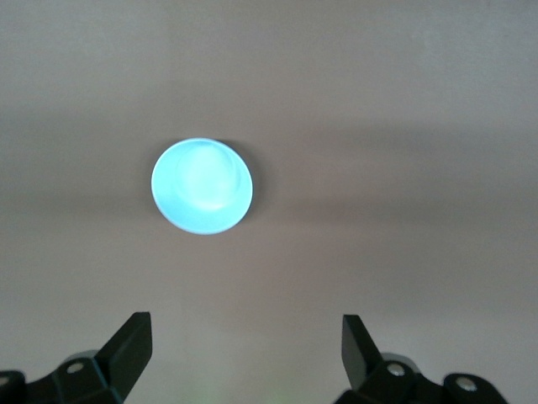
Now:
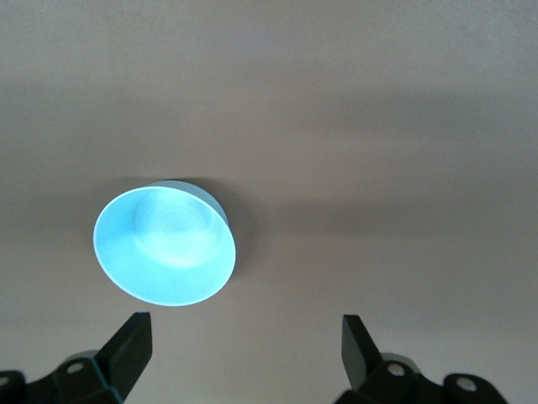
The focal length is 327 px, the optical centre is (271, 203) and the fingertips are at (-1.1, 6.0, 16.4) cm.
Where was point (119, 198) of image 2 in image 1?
[173, 147]
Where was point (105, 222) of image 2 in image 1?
[162, 165]
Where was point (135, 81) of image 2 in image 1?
[186, 68]
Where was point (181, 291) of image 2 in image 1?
[206, 225]
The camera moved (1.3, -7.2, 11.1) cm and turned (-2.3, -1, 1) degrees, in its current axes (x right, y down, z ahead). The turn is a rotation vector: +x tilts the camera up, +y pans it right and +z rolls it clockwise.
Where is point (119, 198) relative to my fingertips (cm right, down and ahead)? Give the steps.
Same point in image 1: (173, 147)
Lens distortion: small
Corrected for the turn = (173, 147) rotated by (2.3, 1, -1) degrees = (177, 135)
Parallax in y = 135 − 198 = -63 px
Pixels from centre = 135 − 203 = -68 px
Depth = (focal length × move down − pixels from centre × move ahead) / parallax = (327 × (-7.2) − (-68) × 11.1) / (-63) = (-2354.4 − (-754.8)) / (-63) = -1599.6 / (-63) = 25.4 cm
Right of the camera = (x − centre x) × depth / focal length = (119 − 271) × 25.4 / 327 = -11.8 cm
Down from the camera = (y − centre y) × depth / focal length = (198 − 203) × 25.4 / 327 = -0.4 cm
From the fingertips = (right, down, depth) − fingertips = (-11.8, -0.4, 25.4) − (-1.1, 6.0, 16.4) = (-10.7, -6.4, 9.0) cm
Would the fingertips close on that exact spot? no
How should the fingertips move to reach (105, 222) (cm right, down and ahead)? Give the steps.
Same point in image 1: (162, 165)
Lens distortion: small
Corrected for the turn = (162, 165) rotated by (2.3, 1, -1) degrees = (167, 154)
Parallax in y = 154 − 222 = -68 px
Pixels from centre = 154 − 203 = -49 px
Depth = (focal length × move down − pixels from centre × move ahead) / parallax = (327 × (-7.2) − (-49) × 11.1) / (-68) = (-2354.4 − (-543.9)) / (-68) = -1810.5 / (-68) = 26.6 cm
Right of the camera = (x − centre x) × depth / focal length = (105 − 271) × 26.6 / 327 = -13.5 cm
Down from the camera = (y − centre y) × depth / focal length = (222 − 203) × 26.6 / 327 = 1.5 cm
From the fingertips = (right, down, depth) − fingertips = (-13.5, 1.5, 26.6) − (-1.1, 6.0, 16.4) = (-12.4, -4.5, 10.2) cm
Would the fingertips close on that exact spot? no
